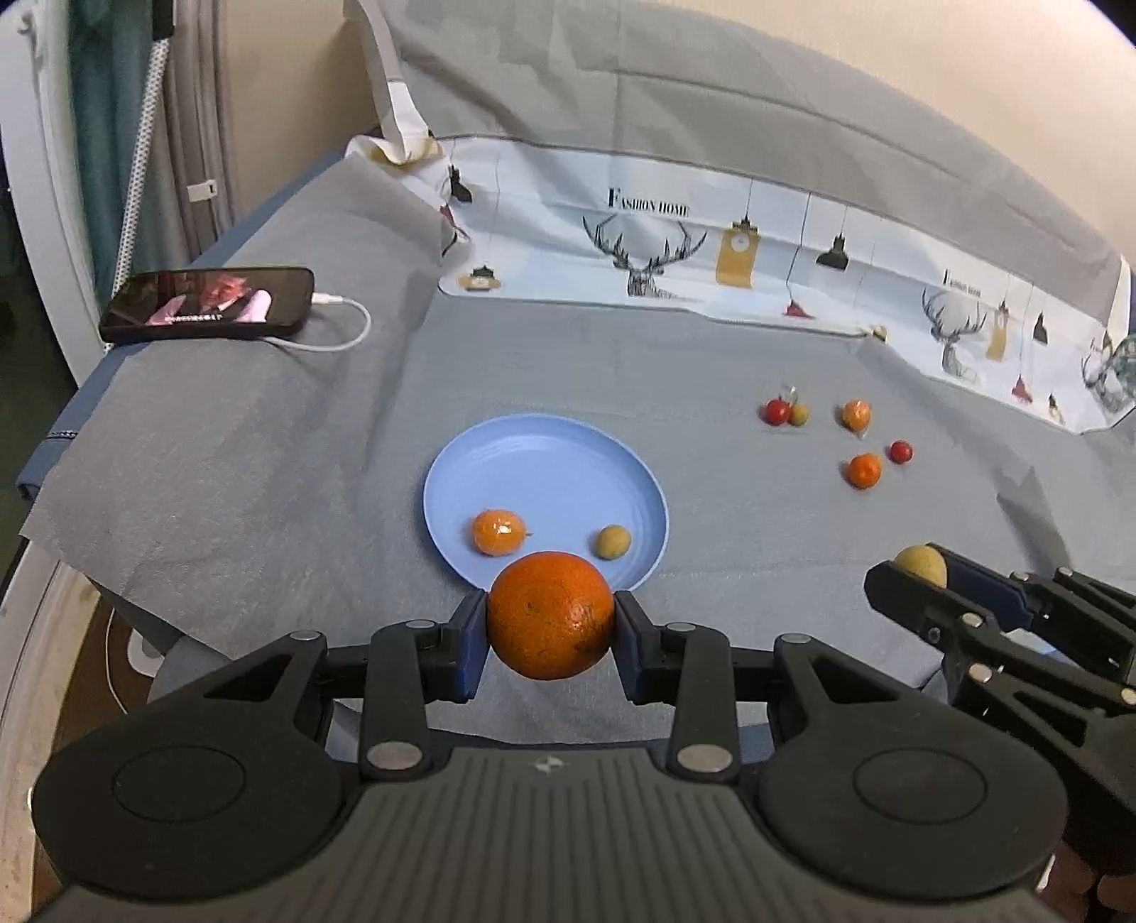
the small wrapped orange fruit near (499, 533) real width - 4.3 cm
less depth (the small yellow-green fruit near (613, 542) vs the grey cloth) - the small yellow-green fruit
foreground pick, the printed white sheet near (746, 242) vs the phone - the phone
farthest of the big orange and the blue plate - the blue plate
